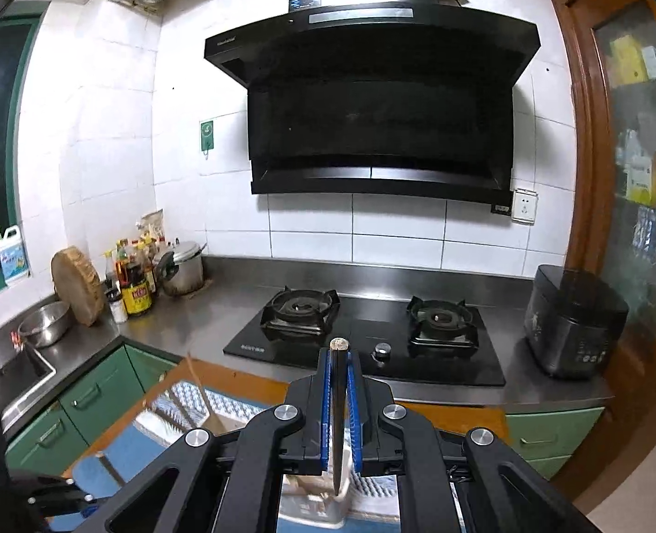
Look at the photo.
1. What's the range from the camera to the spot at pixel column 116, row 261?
87 cm.
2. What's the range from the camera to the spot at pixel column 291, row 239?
109 cm.
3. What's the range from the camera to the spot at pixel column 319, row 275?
107 cm.
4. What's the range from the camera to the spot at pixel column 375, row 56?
64 cm.
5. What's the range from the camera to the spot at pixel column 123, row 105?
88 cm.
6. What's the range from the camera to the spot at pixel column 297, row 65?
71 cm.
